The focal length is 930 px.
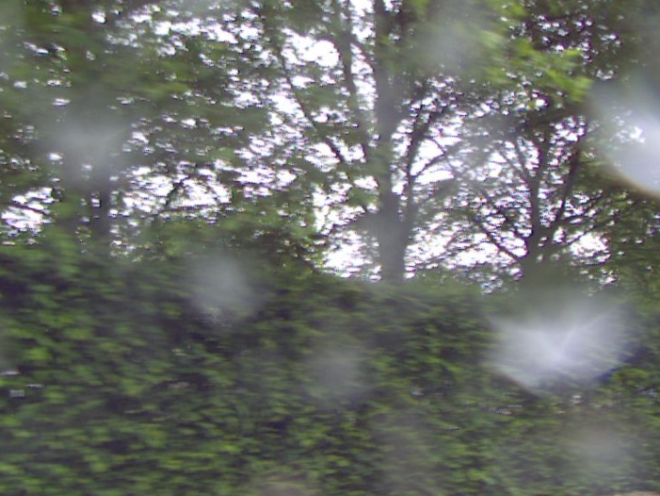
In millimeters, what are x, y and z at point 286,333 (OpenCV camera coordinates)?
(-396, 747, 8509)

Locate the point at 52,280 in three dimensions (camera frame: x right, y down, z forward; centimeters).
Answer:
(-233, 24, 758)

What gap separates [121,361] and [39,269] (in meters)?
0.99

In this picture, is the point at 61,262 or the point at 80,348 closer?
the point at 61,262

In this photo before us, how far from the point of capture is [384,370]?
930cm

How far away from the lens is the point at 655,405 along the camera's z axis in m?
12.1

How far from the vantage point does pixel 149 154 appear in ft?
31.8

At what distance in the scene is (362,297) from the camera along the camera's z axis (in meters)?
9.17

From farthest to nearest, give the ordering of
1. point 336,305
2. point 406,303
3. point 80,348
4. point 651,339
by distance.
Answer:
point 651,339 → point 406,303 → point 336,305 → point 80,348

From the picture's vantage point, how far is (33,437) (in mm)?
6891

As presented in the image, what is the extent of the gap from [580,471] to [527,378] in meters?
1.37

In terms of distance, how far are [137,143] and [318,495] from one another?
12.8 ft

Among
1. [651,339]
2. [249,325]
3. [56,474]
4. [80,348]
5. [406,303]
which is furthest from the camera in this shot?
[651,339]

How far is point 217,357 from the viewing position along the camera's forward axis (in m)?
8.08

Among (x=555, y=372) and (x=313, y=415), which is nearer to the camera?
(x=313, y=415)

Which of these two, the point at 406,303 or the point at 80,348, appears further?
the point at 406,303

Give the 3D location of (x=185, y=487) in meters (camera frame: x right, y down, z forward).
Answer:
(-1.21, 1.93, 7.66)

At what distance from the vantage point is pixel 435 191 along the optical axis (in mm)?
16263

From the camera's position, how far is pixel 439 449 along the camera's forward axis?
966cm

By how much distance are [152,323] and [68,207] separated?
160 centimetres

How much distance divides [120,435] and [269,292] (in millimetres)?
1903

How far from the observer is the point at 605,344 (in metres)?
11.8

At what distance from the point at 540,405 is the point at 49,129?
6.15m
